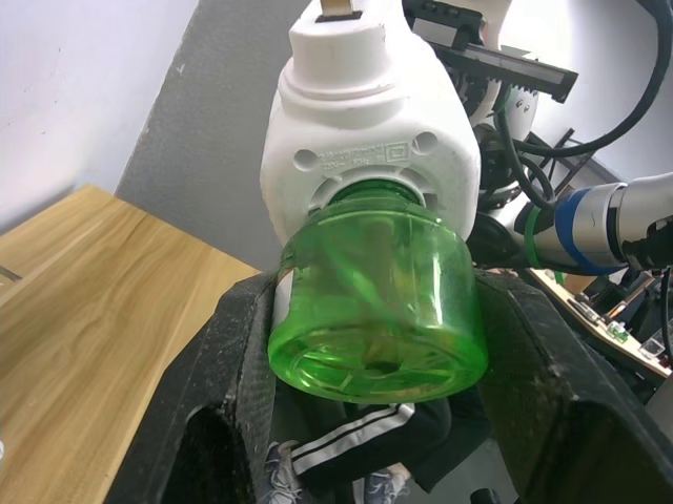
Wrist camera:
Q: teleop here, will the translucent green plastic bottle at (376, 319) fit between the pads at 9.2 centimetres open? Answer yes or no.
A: yes
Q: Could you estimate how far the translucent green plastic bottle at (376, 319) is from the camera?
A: 6.9 centimetres
